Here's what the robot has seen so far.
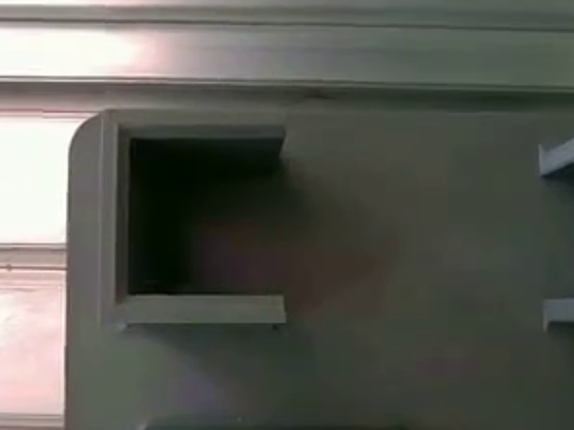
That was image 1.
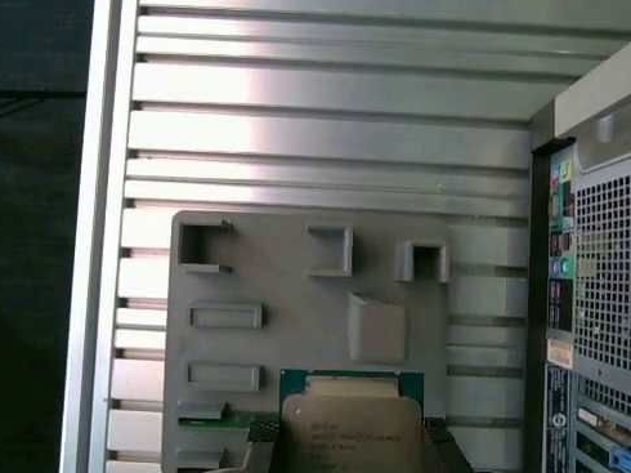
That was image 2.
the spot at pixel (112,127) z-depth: 416 mm
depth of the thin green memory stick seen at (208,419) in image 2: 374 mm
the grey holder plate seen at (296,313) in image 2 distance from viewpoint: 397 mm
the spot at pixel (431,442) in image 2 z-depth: 137 mm
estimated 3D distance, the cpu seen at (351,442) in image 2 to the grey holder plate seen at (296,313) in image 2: 246 mm
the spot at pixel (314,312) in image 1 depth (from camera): 174 mm
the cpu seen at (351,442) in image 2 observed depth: 152 mm
